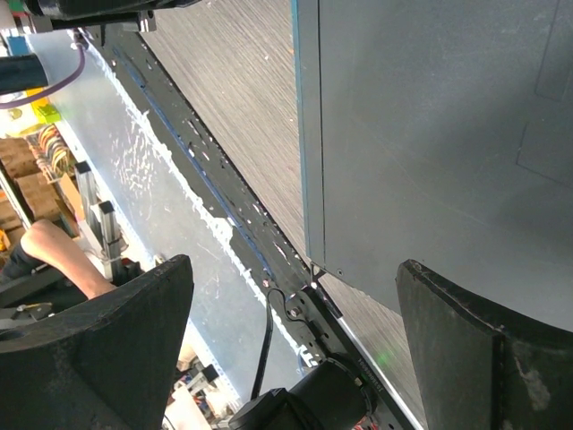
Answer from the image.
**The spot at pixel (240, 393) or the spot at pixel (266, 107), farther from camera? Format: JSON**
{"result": "spot at pixel (240, 393)"}

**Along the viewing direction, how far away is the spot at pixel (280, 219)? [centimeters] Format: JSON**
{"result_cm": 37.0}

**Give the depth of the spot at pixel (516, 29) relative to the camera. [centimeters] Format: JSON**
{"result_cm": 12.5}

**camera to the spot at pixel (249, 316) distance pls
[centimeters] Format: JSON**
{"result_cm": 52.2}

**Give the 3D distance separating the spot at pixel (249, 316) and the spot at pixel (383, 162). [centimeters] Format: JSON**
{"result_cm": 38.1}

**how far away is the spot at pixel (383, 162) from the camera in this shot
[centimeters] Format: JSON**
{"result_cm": 19.1}

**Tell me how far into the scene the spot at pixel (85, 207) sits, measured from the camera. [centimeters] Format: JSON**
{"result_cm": 100.3}

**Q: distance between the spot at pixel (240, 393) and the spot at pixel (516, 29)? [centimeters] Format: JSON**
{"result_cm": 72.2}

